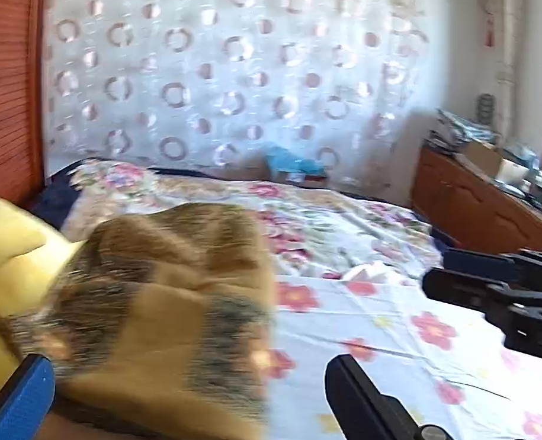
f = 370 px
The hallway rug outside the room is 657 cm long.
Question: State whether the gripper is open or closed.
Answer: It is open.

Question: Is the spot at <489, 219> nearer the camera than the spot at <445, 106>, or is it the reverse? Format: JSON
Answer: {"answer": "spot at <489, 219>"}

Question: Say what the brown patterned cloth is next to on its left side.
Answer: The brown patterned cloth is next to a yellow cushion-like object.

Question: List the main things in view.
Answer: Brown patterned cloth, yellow cushion-like object, floral sheets, curtain with circles, wooden cabinet, blue item, black gripper parts

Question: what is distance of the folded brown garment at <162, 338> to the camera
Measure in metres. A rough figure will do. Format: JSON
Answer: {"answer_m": 0.2}

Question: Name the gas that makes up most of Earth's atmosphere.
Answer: Nitrogen

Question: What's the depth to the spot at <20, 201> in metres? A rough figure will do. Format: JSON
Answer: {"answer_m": 0.9}

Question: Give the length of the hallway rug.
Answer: 657 cm

